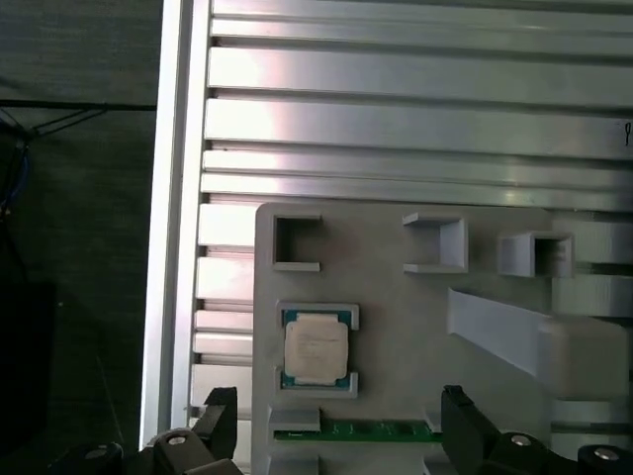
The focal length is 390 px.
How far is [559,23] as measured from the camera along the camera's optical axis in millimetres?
298

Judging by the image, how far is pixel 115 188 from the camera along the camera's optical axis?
1.162m

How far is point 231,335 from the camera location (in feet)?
0.958

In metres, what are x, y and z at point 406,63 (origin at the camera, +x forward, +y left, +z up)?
(0.297, -0.070, 0.135)

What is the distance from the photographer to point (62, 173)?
1166 millimetres

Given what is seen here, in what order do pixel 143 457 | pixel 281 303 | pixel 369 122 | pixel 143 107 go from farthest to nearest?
1. pixel 143 107
2. pixel 369 122
3. pixel 281 303
4. pixel 143 457

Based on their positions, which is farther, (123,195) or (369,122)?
(123,195)

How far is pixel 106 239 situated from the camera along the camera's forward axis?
45.41 inches

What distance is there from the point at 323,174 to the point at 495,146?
0.131 metres

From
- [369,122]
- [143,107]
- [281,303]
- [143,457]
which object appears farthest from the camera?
[143,107]

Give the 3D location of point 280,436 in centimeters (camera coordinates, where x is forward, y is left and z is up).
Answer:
(25.7, 2.2, -12.9)

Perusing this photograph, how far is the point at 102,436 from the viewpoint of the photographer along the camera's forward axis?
1131mm

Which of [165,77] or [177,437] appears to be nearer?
[177,437]

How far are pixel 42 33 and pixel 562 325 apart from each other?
5.092ft

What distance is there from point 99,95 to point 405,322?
4.108ft

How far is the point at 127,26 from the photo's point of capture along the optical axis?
1.187m

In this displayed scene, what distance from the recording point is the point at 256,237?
28.8cm

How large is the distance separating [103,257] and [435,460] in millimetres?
1128

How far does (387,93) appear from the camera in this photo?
0.971ft

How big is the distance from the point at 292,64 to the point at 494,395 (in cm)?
28.7

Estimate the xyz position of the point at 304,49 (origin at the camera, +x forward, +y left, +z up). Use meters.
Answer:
(0.301, 0.008, 0.148)

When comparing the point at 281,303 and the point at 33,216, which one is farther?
the point at 33,216

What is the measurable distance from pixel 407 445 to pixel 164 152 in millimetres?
281
